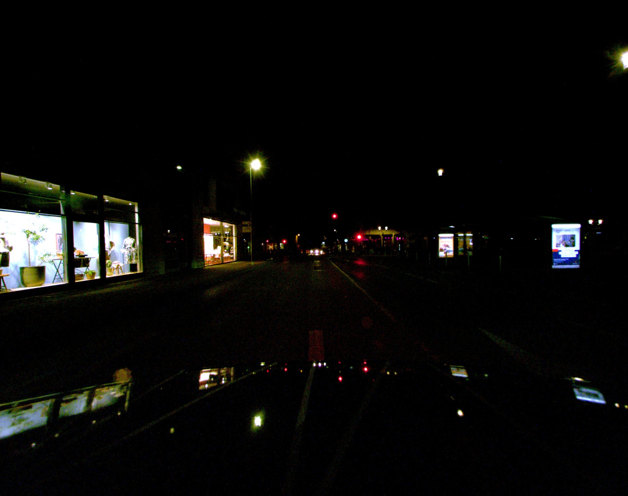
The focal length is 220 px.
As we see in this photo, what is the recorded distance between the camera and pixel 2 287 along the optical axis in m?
6.36

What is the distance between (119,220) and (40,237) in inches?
162

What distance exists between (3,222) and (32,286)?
199 centimetres

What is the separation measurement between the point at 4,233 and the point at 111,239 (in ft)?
10.8

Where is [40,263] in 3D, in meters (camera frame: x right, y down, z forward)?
(-8.73, 0.42, 7.00)

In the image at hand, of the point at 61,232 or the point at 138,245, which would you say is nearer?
the point at 61,232

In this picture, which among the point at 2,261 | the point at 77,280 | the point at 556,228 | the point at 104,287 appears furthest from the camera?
the point at 556,228

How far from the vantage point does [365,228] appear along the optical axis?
127 ft

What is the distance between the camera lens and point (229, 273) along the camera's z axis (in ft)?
42.2

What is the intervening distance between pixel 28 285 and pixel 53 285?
1.07 m

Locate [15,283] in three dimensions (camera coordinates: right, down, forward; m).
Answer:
(-9.05, 0.99, 6.65)

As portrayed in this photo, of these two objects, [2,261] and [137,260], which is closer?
[2,261]

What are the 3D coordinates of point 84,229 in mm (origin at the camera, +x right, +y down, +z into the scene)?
(-8980, -799, 8601)

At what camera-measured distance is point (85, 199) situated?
9.10m

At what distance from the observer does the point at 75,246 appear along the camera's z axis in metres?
8.26

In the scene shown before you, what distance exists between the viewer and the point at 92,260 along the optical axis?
8865 millimetres

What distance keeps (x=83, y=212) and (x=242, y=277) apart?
857cm

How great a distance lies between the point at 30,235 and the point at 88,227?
2.03 m

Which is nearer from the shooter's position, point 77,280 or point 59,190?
point 59,190

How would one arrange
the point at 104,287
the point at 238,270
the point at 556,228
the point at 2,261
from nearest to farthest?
the point at 2,261
the point at 104,287
the point at 556,228
the point at 238,270

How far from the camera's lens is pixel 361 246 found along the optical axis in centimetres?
4094

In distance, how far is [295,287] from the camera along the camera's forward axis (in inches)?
352

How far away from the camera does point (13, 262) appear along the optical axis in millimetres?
6654
